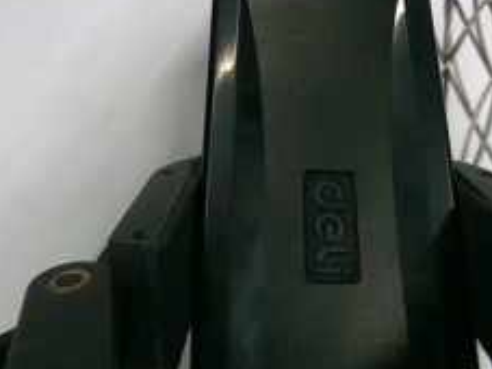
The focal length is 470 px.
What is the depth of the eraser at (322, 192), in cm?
8.2
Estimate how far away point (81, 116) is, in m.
0.139
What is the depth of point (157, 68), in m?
0.143
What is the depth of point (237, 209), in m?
0.081
